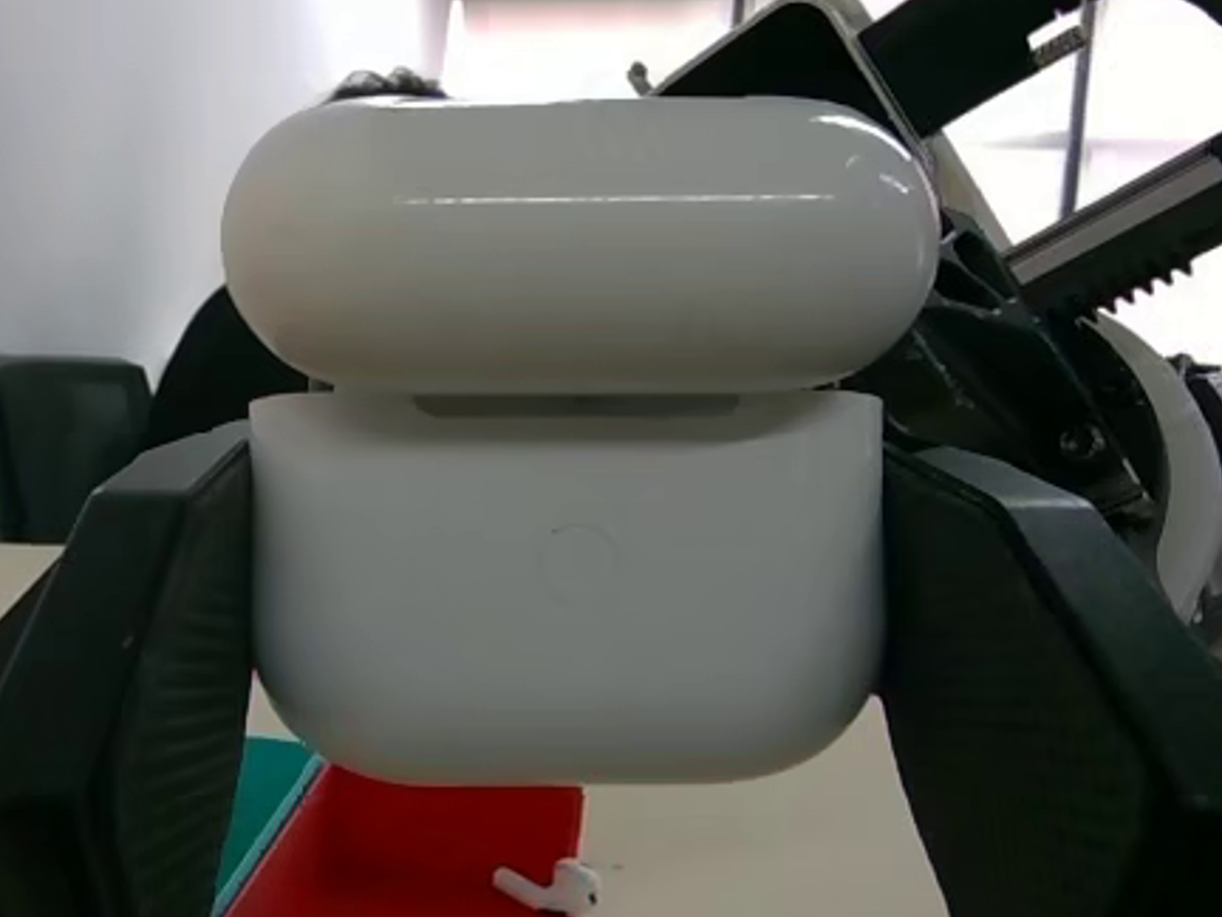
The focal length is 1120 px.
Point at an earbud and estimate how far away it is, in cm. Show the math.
Pixel: (575, 890)
Opposite edges: (513, 898), (597, 884)
Size in pixels = sqrt((597 - 513)^2 + (898 - 884)^2) = 85 px
True size ≈ 2.6 cm
Distance = focal length * true size / size in pixels = 1120 * 2.6 / 85 = 34.3 cm
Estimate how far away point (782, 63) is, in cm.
16.6
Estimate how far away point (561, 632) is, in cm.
8.6
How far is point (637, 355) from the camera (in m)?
0.081
